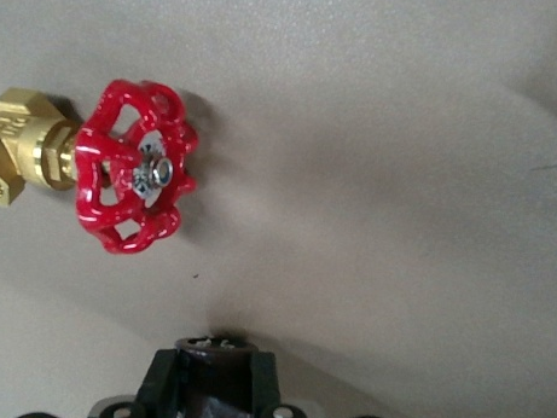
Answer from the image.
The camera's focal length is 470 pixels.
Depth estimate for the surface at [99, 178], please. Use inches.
4.6 inches

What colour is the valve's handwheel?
Bright red

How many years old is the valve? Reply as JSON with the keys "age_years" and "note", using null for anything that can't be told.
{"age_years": null, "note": "The valve's age can't be told from the photo."}

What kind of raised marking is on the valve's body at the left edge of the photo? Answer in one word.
Lettering

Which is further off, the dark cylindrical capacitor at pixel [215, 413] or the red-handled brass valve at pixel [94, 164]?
the dark cylindrical capacitor

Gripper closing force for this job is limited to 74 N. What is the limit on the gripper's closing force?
74 N

